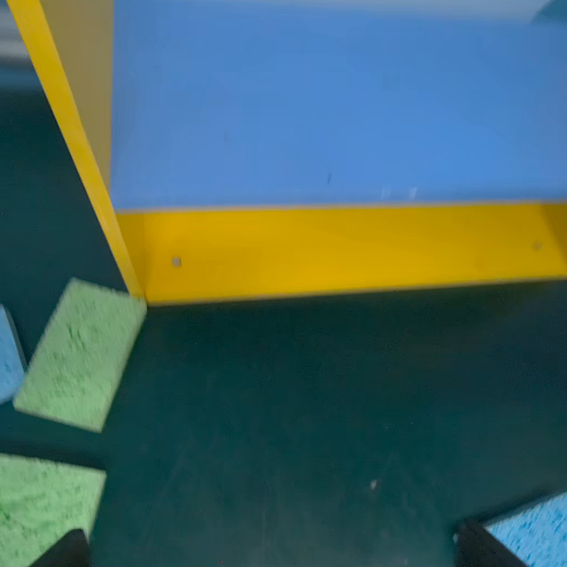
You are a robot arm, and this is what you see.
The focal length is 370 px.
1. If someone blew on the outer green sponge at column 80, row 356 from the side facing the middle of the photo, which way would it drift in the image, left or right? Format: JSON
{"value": "left"}
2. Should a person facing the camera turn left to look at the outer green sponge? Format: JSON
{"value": "no"}
